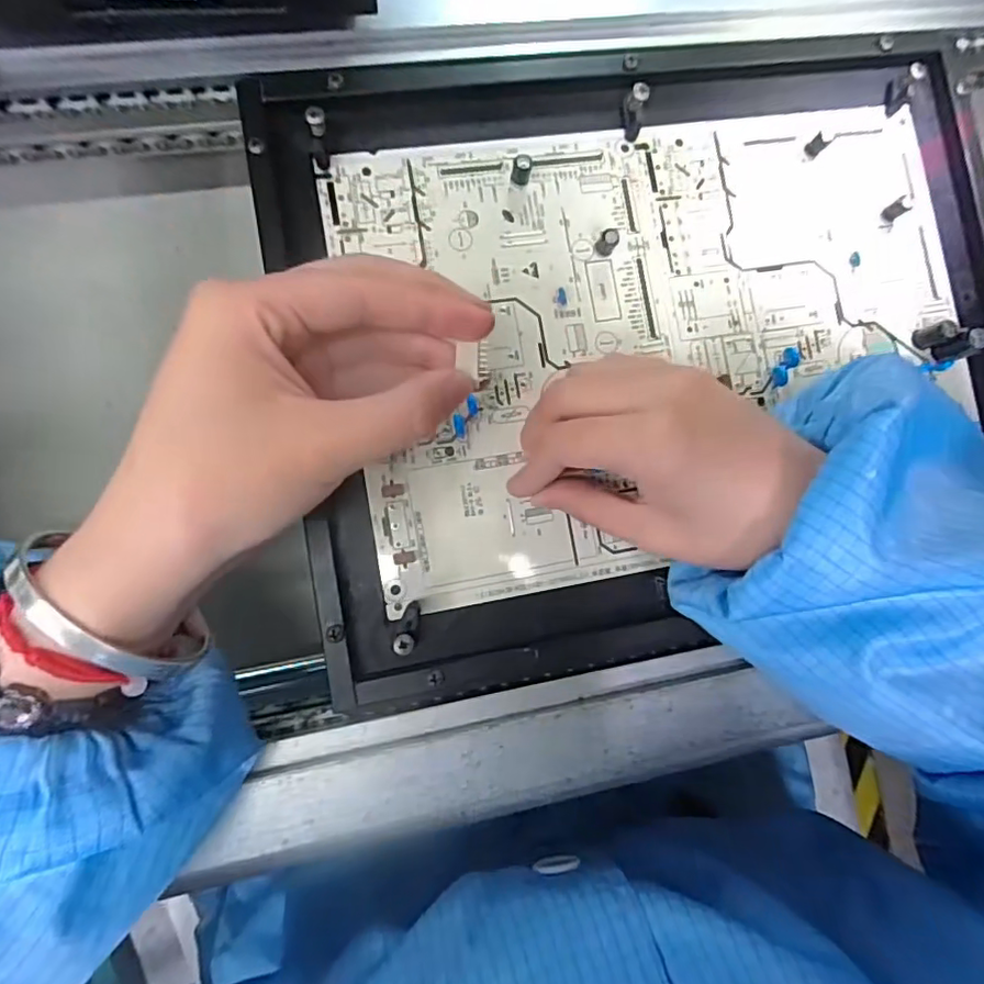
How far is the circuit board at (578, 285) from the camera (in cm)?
27.7
